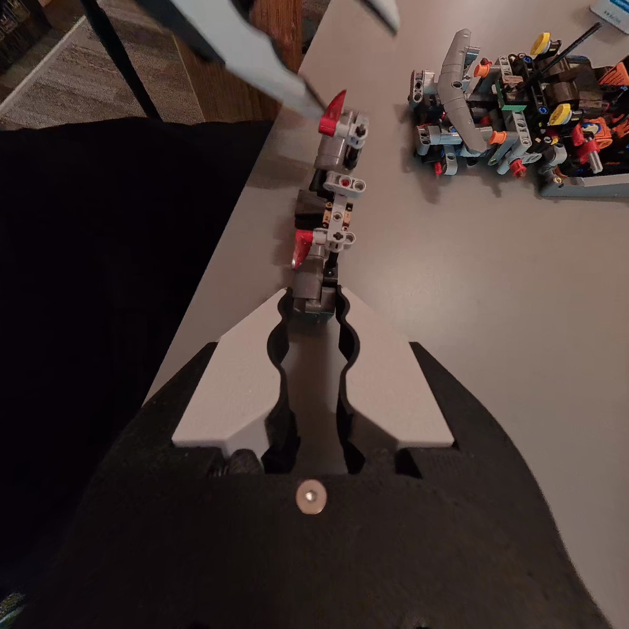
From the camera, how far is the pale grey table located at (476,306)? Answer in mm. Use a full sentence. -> The depth of the pale grey table located at (476,306) is 176 mm.
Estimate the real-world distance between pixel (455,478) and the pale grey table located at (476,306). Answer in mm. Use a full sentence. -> Going straight from pixel (455,478) to the pale grey table located at (476,306) covers 148 mm.
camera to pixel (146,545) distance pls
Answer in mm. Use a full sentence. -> The distance between the lens and pixel (146,545) is 43 mm.
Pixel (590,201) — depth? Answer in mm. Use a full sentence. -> The range from the camera to pixel (590,201) is 201 mm.
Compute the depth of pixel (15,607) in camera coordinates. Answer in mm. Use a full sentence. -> Seen from the camera, pixel (15,607) lies at a depth of 689 mm.
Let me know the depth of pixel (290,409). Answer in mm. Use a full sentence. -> Pixel (290,409) lies at roughly 153 mm from the camera.
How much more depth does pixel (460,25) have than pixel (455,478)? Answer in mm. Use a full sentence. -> Relative to pixel (455,478), pixel (460,25) is further back by 195 mm.
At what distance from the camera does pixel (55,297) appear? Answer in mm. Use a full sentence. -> Seen from the camera, pixel (55,297) lies at a depth of 188 mm.
